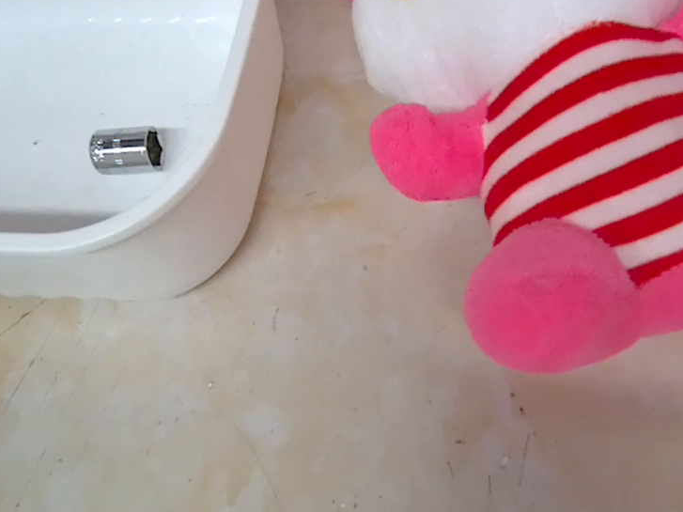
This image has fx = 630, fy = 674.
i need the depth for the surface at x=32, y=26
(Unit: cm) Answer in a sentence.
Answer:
From the viewpoint of this photo, the surface at x=32, y=26 is 32.4 cm away.
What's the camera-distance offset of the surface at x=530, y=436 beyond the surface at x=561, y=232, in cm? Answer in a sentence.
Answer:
The front-to-back separation from the surface at x=561, y=232 back to the surface at x=530, y=436 is 4.2 cm.
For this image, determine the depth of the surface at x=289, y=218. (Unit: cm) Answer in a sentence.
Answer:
The surface at x=289, y=218 appears at a camera distance of 25.9 cm.
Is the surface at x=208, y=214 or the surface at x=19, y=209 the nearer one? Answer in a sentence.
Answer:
Of the surface at x=208, y=214 and the surface at x=19, y=209, the lower depth value goes to the surface at x=208, y=214.
